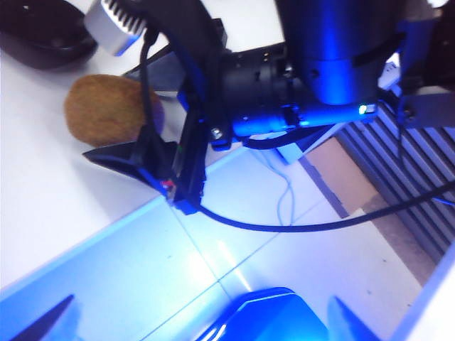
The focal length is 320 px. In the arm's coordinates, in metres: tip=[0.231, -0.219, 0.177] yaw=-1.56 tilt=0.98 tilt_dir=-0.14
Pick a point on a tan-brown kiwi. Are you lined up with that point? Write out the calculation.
Tan-brown kiwi: at (103, 103)
Where the gripper would land if lowered straight down: (152, 324)
Gap right in the image ≈ -0.064 m
Gap up in the image ≈ 0.134 m
Image right, in the arm's axes = (cos(yaw), sin(yaw)) = (cos(-1.56), sin(-1.56)) = (0.011, -1.000)
Image up, in the arm's axes = (-sin(yaw), cos(yaw)) = (1.000, 0.011)
Move = gap right × image right + gap up × image up = -0.064 × (0.011, -1.000) + 0.134 × (1.000, 0.011) = (0.133, 0.065) m
Goal = tip + move = (0.231, -0.219) + (0.133, 0.065) = (0.364, -0.154) m
Distance to move = √(0.133² + 0.065²) = 0.148 m
Lined up (within 0.02 m)? 0.148 ≥ 0.02, so no
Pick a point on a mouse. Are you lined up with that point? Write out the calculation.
Mouse: at (45, 35)
Where the gripper would land if lowered straight down: (152, 324)
Gap right in the image ≈ -0.116 m
Gap up in the image ≈ 0.188 m
Image right, in the arm's axes = (cos(yaw), sin(yaw)) = (cos(-1.56), sin(-1.56)) = (0.011, -1.000)
Image up, in the arm's axes = (-sin(yaw), cos(yaw)) = (1.000, 0.011)
Move = gap right × image right + gap up × image up = -0.116 × (0.011, -1.000) + 0.188 × (1.000, 0.011) = (0.187, 0.118) m
Goal = tip + move = (0.231, -0.219) + (0.187, 0.118) = (0.418, -0.101) m
Distance to move = √(0.187² + 0.118²) = 0.221 m
Lined up (within 0.02 m)? 0.221 ≥ 0.02, so no
